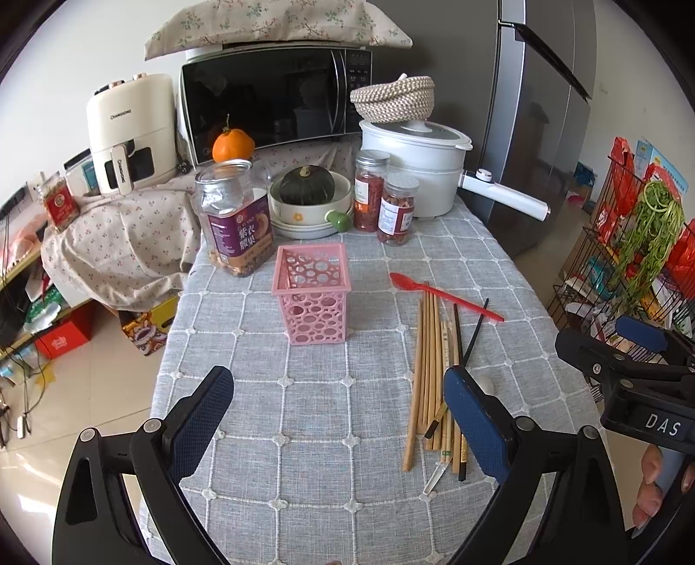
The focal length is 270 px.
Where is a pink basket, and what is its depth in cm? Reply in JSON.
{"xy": [326, 289], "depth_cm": 26.0}
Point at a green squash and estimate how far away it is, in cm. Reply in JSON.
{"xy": [309, 185], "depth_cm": 42.9}
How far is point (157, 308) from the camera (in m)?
0.594
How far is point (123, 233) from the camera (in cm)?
46.2
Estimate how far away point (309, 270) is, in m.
0.328
